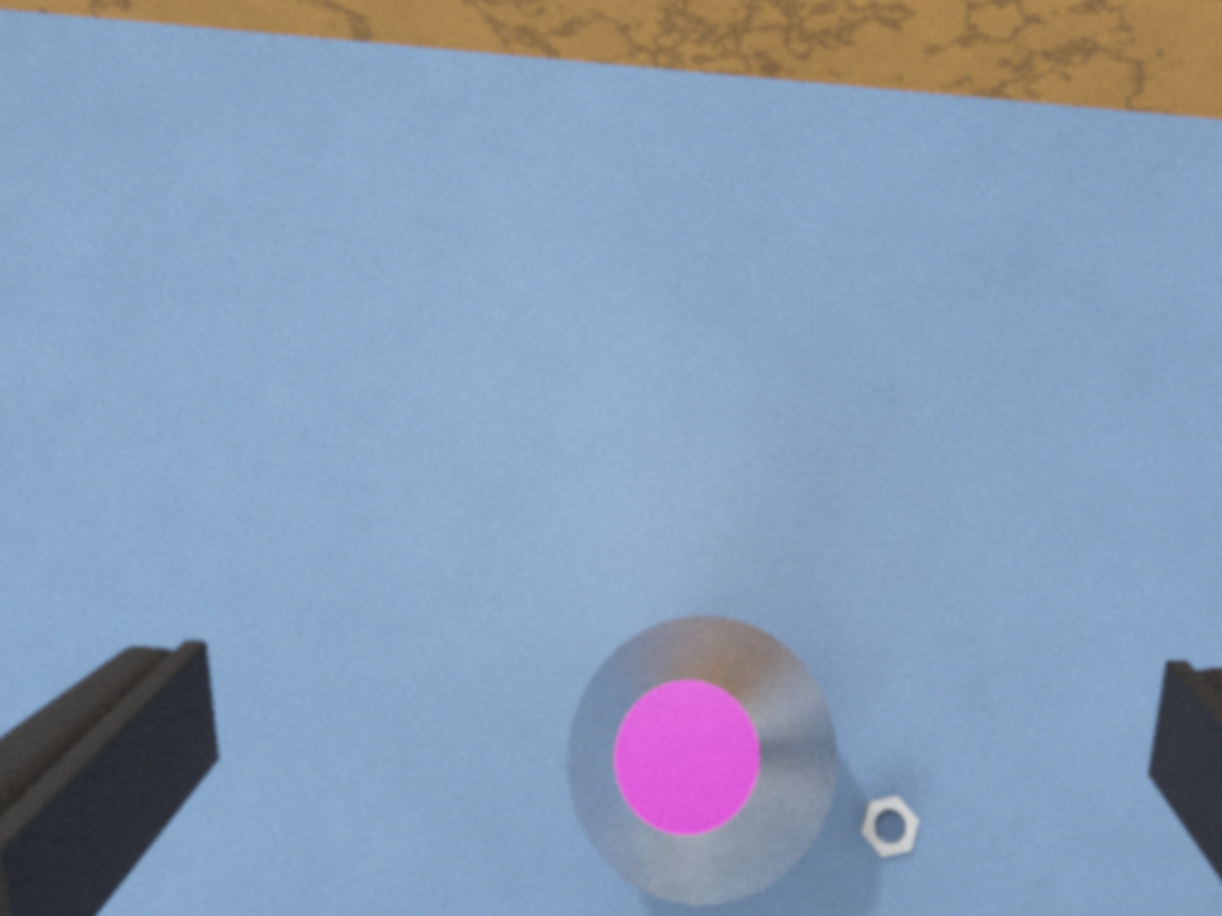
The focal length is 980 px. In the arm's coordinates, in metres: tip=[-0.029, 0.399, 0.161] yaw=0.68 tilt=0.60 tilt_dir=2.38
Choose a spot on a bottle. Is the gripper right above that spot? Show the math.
Bottle: pixel (701, 759)
Spot straight below the gripper: (736, 725)
Gap right in the picture: about -0.008 m
Gap up in the picture: about -0.007 m
Picture right, in the arm's axes = (cos(yaw), sin(yaw)) = (cos(0.68), sin(0.68)) = (0.778, 0.629)
Picture up, in the arm's axes = (-sin(yaw), cos(yaw)) = (-0.629, 0.778)
Move = gap right * picture right + gap up * picture up = -0.008 * (0.778, 0.629) + (-0.007) * (-0.629, 0.778) = (-0.002, -0.010) m
Target = tip + move = (-0.029, 0.399) + (-0.002, -0.010) = (-0.031, 0.389) m
Distance to move = sqrt((-0.002)^2 + (-0.010)^2) = 0.010 m
Lined up (within 0.02 m)? 0.010 < 0.02, so yes
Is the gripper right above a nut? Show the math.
Nut: pixel (902, 838)
Spot straight below the gripper: (736, 725)
Gap right in the picture: about 0.048 m
Gap up in the picture: about -0.031 m
Picture right, in the arm's axes = (cos(yaw), sin(yaw)) = (cos(0.68), sin(0.68)) = (0.778, 0.629)
Picture up, in the arm's axes = (-sin(yaw), cos(yaw)) = (-0.629, 0.778)
Move = gap right * picture right + gap up * picture up = 0.048 * (0.778, 0.629) + (-0.031) * (-0.629, 0.778) = (0.057, 0.006) m
Target = tip + move = (-0.029, 0.399) + (0.057, 0.006) = (0.028, 0.405) m
Distance to move = sqrt(0.057^2 + 0.006^2) = 0.057 m
Lined up (within 0.02 m)? 0.057 >= 0.02, so no
